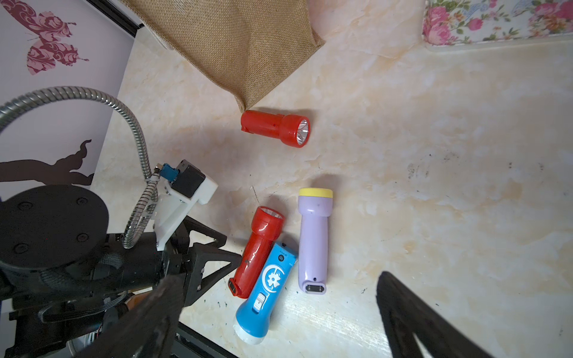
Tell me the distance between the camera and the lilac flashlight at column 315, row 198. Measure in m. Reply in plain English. From the viewpoint of this photo, the lilac flashlight at column 315, row 198 is 0.259 m away.
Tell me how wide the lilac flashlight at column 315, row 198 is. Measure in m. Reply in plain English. For the lilac flashlight at column 315, row 198, the width is 0.036 m.
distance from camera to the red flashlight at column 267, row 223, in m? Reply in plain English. From the look of it, the red flashlight at column 267, row 223 is 0.289 m from the camera.
